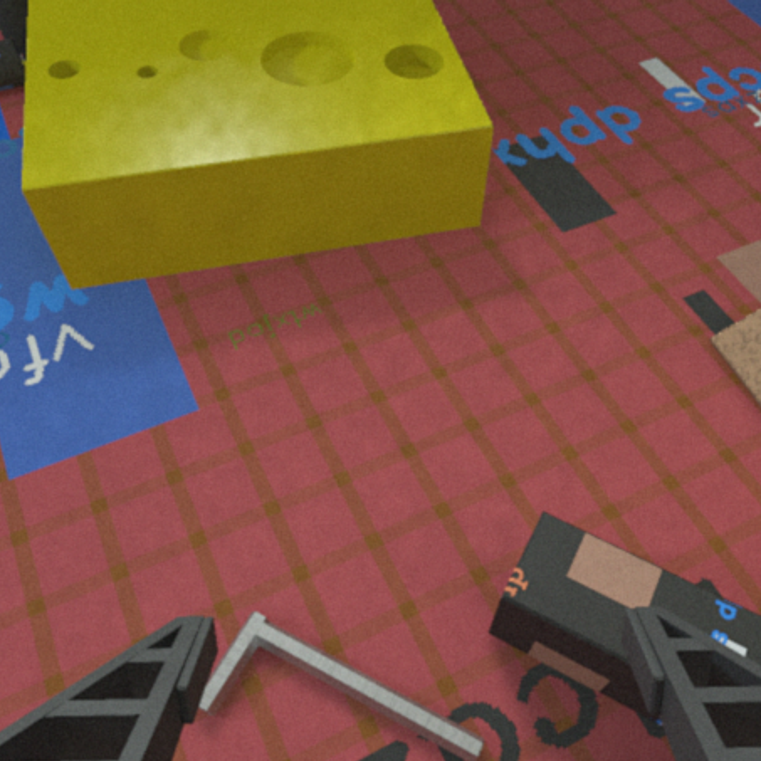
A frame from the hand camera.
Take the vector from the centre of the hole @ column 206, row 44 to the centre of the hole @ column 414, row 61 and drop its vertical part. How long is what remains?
0.074 meters
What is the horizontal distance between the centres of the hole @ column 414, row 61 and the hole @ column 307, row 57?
0.038 meters
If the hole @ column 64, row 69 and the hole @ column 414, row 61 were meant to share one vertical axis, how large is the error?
0.121 meters
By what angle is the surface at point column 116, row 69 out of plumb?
90 deg
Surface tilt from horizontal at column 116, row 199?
90 deg
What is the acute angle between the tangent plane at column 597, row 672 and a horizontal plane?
90 deg
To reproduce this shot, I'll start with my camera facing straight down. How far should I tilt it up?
35 deg
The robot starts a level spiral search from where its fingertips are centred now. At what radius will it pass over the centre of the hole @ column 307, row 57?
0.212 meters
